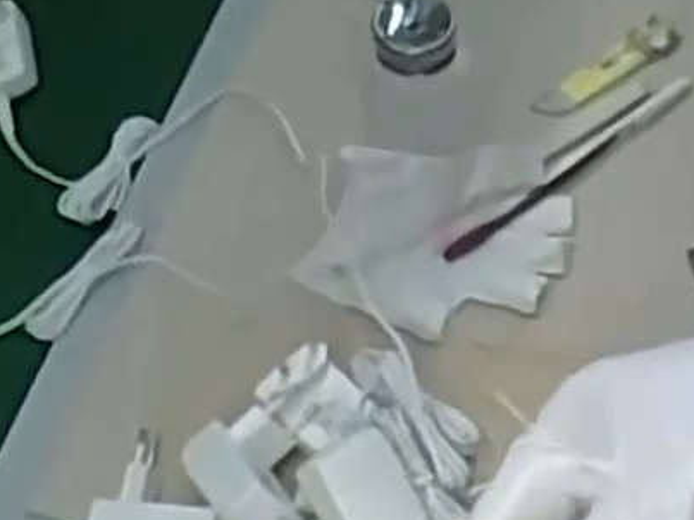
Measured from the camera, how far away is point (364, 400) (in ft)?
2.06

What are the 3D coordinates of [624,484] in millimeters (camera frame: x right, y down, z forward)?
(66, 53, 296)

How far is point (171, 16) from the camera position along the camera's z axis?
129.7 cm

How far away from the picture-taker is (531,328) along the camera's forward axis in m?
0.66

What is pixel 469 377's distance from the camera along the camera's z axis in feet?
2.12

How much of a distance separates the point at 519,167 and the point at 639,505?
0.42 meters

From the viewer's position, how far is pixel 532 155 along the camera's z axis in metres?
0.70

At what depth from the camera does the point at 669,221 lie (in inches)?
26.85

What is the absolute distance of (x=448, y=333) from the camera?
656mm

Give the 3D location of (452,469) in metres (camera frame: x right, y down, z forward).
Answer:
(0.051, 0.099, 0.605)

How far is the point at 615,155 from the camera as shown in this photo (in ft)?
2.30

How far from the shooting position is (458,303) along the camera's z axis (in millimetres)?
665

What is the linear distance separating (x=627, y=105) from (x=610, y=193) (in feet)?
0.20

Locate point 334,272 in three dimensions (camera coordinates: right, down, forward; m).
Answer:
(-0.004, 0.006, 0.661)
